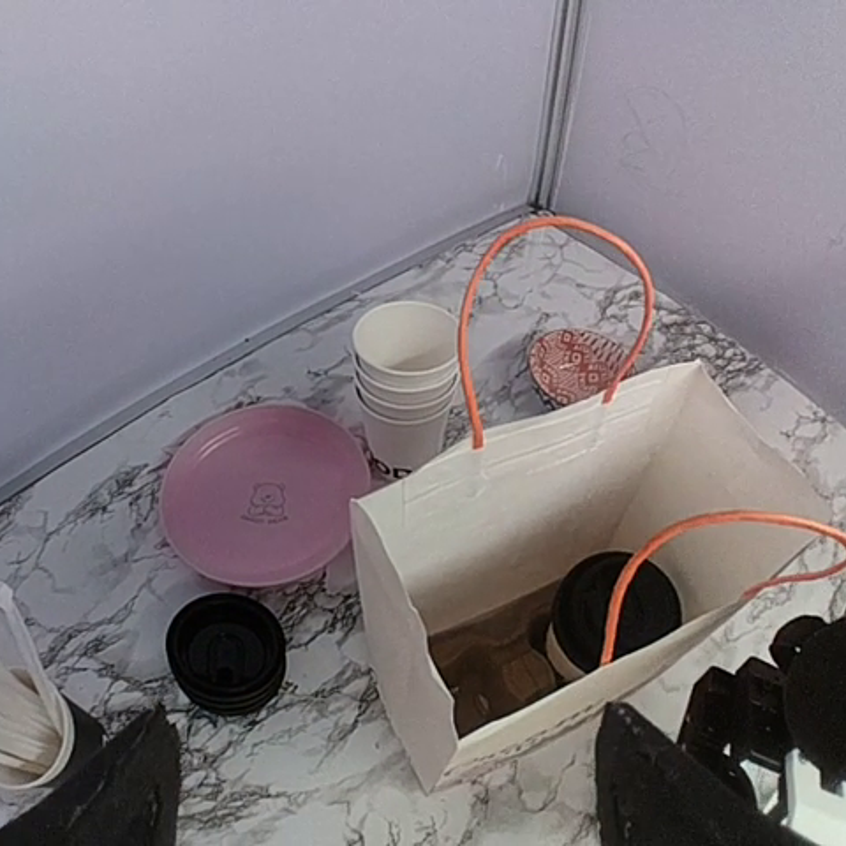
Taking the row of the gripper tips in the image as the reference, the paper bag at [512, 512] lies above it.
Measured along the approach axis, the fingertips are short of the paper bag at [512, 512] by 22 cm.
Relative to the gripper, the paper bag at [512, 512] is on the right.
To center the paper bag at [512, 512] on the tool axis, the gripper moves 7 cm to the right and 9 cm down.
